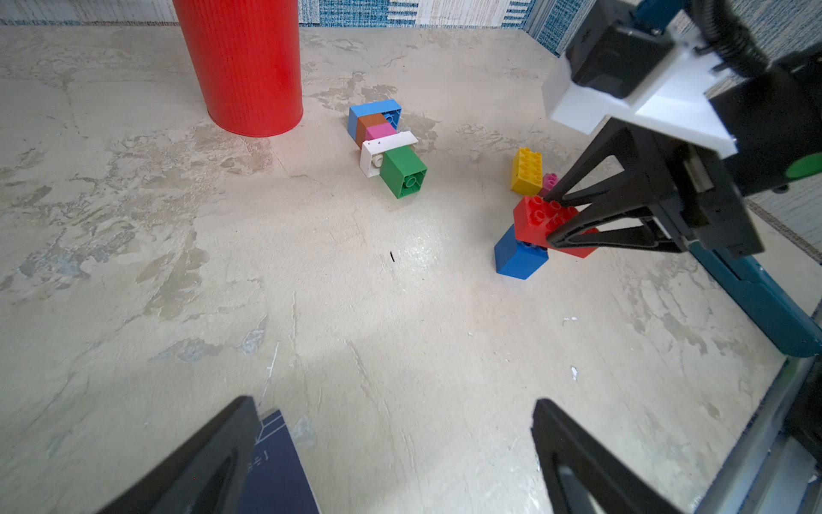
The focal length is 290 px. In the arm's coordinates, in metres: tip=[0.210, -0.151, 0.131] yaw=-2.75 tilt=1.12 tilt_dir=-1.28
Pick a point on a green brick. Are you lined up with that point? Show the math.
Green brick: pixel (403, 170)
Where the gripper would land, going straight down: (364, 445)
Error right in the image ≈ 0.021 m
Error up in the image ≈ 0.225 m
Image right, in the arm's axes = (cos(yaw), sin(yaw)) = (cos(-2.75), sin(-2.75)) = (-0.924, -0.382)
Image up, in the arm's axes = (-sin(yaw), cos(yaw)) = (0.382, -0.924)
Move = error right × image right + error up × image up = 0.021 × (-0.924, -0.382) + 0.225 × (0.382, -0.924) = (0.067, -0.216) m
Goal = tip + move = (0.210, -0.151) + (0.067, -0.216) = (0.277, -0.367) m
Distance to move = √(0.067² + (-0.216)²) = 0.226 m
Lined up (within 0.02 m)? 0.226 ≥ 0.02, so no
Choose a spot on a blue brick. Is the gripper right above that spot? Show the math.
Blue brick: pixel (520, 258)
Where the gripper would land, going straight down: (364, 445)
Error right in the image ≈ 0.132 m
Error up in the image ≈ 0.137 m
Image right, in the arm's axes = (cos(yaw), sin(yaw)) = (cos(-2.75), sin(-2.75)) = (-0.924, -0.382)
Image up, in the arm's axes = (-sin(yaw), cos(yaw)) = (0.382, -0.924)
Move = error right × image right + error up × image up = 0.132 × (-0.924, -0.382) + 0.137 × (0.382, -0.924) = (-0.070, -0.177) m
Goal = tip + move = (0.210, -0.151) + (-0.070, -0.177) = (0.140, -0.328) m
Distance to move = √((-0.070)² + (-0.177)²) = 0.190 m
Lined up (within 0.02 m)? 0.190 ≥ 0.02, so no
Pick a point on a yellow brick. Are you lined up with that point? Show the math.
Yellow brick: pixel (526, 175)
Where the gripper would land, going straight down: (364, 445)
Error right in the image ≈ 0.182 m
Error up in the image ≈ 0.267 m
Image right, in the arm's axes = (cos(yaw), sin(yaw)) = (cos(-2.75), sin(-2.75)) = (-0.924, -0.382)
Image up, in the arm's axes = (-sin(yaw), cos(yaw)) = (0.382, -0.924)
Move = error right × image right + error up × image up = 0.182 × (-0.924, -0.382) + 0.267 × (0.382, -0.924) = (-0.066, -0.316) m
Goal = tip + move = (0.210, -0.151) + (-0.066, -0.316) = (0.144, -0.467) m
Distance to move = √((-0.066)² + (-0.316)²) = 0.323 m
Lined up (within 0.02 m)? 0.323 ≥ 0.02, so no
